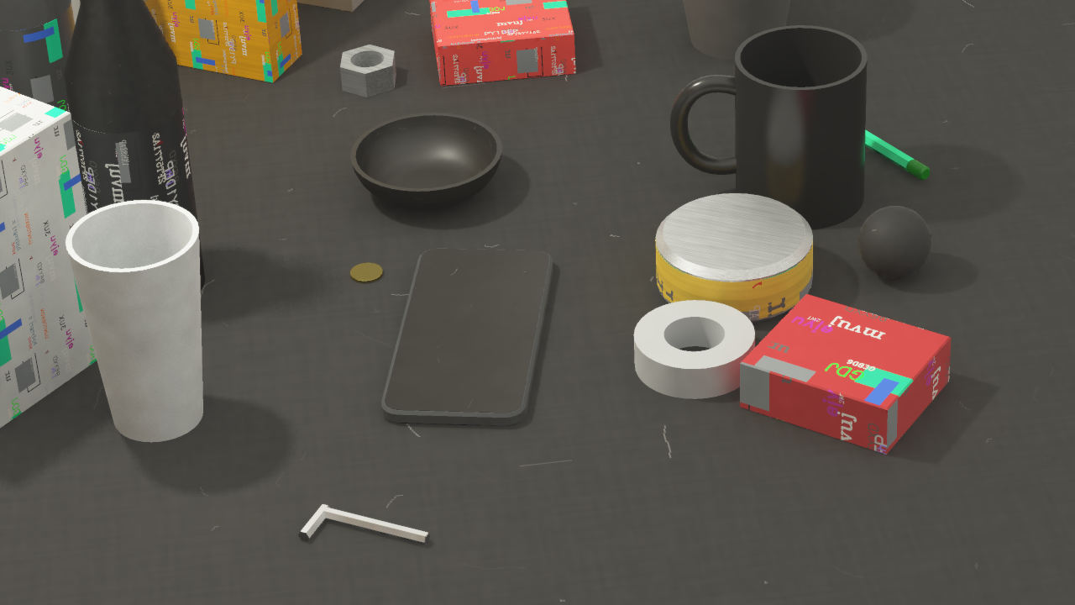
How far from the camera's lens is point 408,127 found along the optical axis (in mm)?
1699

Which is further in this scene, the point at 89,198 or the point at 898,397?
the point at 89,198

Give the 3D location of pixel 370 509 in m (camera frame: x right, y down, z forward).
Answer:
(-0.083, 0.102, 1.433)

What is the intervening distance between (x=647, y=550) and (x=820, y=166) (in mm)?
303

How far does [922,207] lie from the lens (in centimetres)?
164.1

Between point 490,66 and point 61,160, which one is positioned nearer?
point 61,160

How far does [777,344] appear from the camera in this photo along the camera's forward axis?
4.871 ft

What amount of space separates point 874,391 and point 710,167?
240 mm

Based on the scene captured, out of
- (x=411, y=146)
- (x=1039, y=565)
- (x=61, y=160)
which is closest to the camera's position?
(x=1039, y=565)

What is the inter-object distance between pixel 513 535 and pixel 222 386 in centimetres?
20.5

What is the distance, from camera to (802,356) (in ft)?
4.839

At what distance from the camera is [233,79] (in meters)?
1.799

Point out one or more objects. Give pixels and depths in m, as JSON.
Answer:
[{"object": "box", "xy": [501, 39], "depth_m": 1.767}]

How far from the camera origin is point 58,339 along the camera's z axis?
1.519 m

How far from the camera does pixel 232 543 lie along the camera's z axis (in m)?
1.416

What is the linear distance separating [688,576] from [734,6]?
497mm

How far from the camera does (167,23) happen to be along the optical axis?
1802mm

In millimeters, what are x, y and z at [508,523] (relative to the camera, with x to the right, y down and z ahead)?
(-14, 108, 1419)
